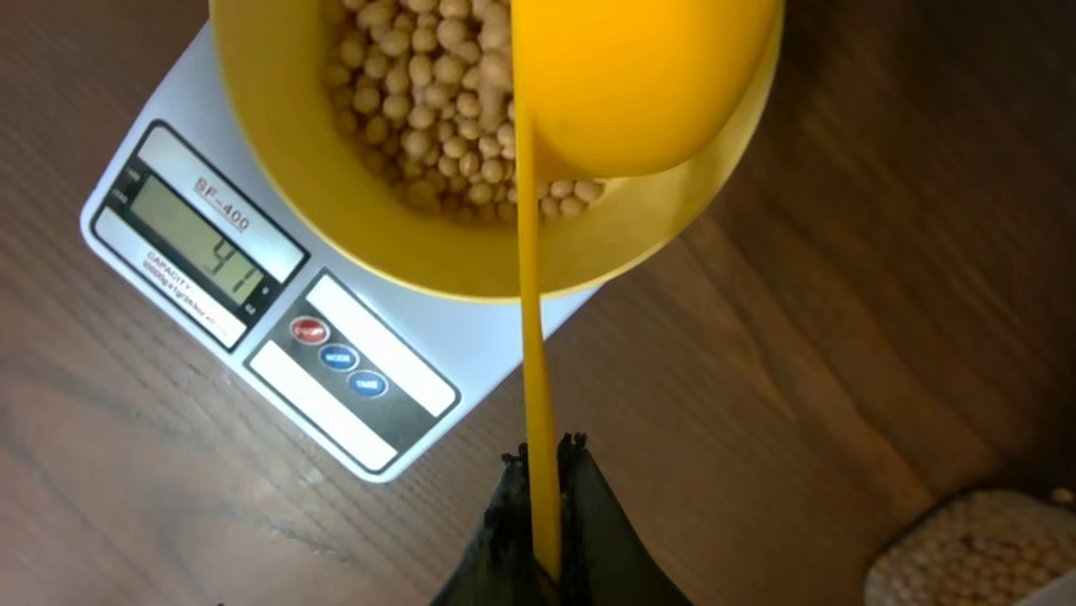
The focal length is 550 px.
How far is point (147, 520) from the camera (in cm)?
24.4
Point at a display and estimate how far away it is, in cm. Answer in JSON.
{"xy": [170, 217], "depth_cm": 19.1}
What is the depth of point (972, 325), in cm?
20.8
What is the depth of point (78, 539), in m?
0.247
